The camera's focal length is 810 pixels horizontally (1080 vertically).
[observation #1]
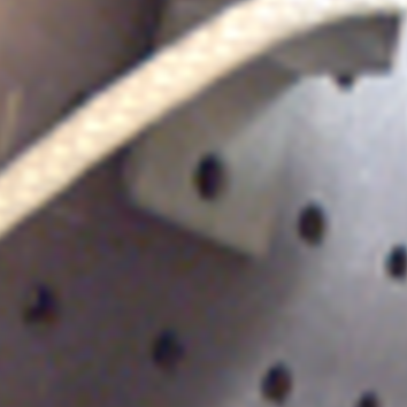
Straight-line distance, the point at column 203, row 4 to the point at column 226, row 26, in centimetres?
About 2.1 cm.
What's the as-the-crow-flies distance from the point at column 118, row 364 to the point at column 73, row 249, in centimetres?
About 1.7 cm.
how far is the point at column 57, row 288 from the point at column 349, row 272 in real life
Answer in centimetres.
About 6.1 cm.
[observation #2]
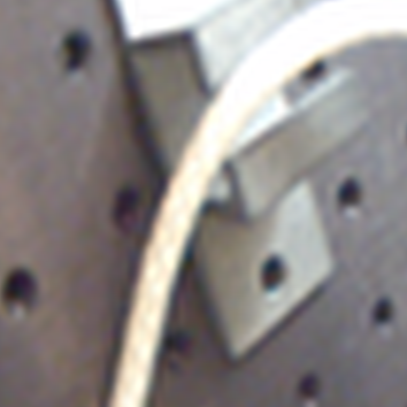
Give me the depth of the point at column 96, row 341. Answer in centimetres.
About 15.4 cm.
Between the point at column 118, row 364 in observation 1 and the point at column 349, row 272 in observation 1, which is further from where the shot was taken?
The point at column 349, row 272 in observation 1.
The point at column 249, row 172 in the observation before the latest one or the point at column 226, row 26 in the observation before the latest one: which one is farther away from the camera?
The point at column 249, row 172 in the observation before the latest one.
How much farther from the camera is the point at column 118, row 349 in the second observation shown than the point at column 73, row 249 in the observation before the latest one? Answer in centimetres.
2.3 cm.
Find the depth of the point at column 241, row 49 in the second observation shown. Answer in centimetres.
About 13.4 cm.
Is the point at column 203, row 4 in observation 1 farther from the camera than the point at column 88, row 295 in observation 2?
Nope.
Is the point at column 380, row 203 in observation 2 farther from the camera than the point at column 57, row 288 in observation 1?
Yep.
